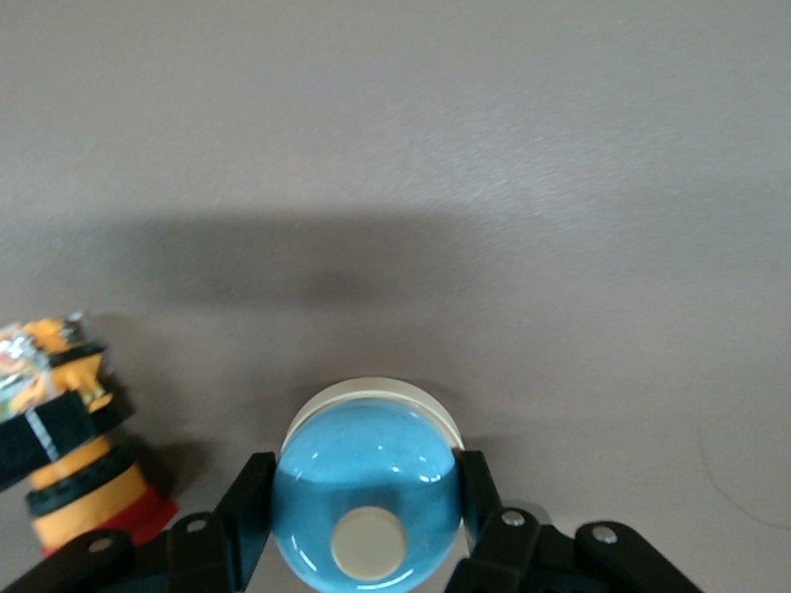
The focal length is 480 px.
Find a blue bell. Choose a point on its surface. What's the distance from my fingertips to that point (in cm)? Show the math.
Where the fingertips would meet: pixel (366, 472), depth ≈ 16.4 cm
Blue bell: pixel (366, 482), depth ≈ 12.8 cm
Ahead = object depth − fingertip depth = 12.8 − 16.4 = -3.6 cm
Right of the fingertips ≈ 0.2 cm
Down from the fingertips ≈ -1.1 cm
Total distance = √(ahead² + right² + down²) = √((-3.6)² + 0.2² + (-1.1)²) = 3.8 cm
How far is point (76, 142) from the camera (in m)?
0.15
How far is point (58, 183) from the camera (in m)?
0.15
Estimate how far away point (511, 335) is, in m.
0.16
